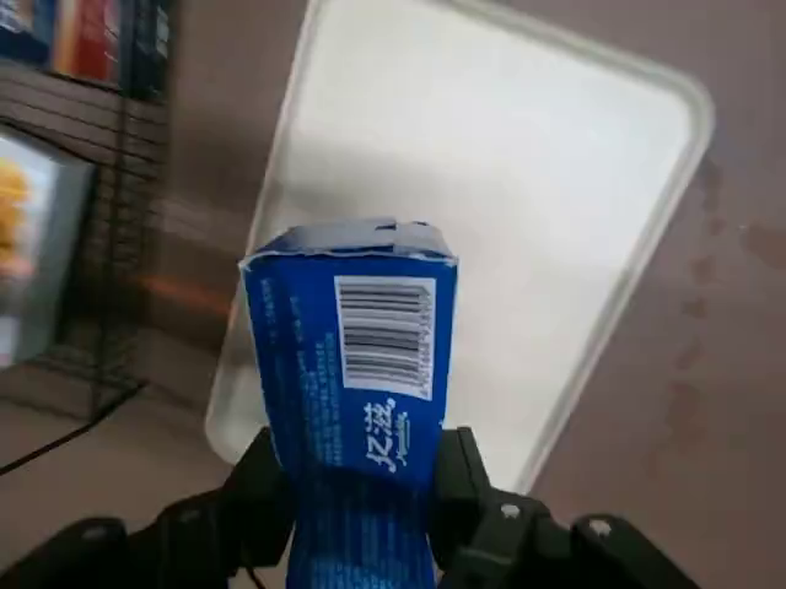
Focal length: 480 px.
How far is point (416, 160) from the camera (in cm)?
31.5
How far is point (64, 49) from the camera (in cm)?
25.9
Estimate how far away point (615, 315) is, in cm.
33.7
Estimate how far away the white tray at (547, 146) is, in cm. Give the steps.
True span: about 26.7 cm
Edges: (280, 122), (627, 299)
Apparent span = sqrt((627 - 280)^2 + (299 - 122)^2) = 390 px
Distance = focal length * true span / apparent span = 480 * 26.7 / 390 = 32.9 cm
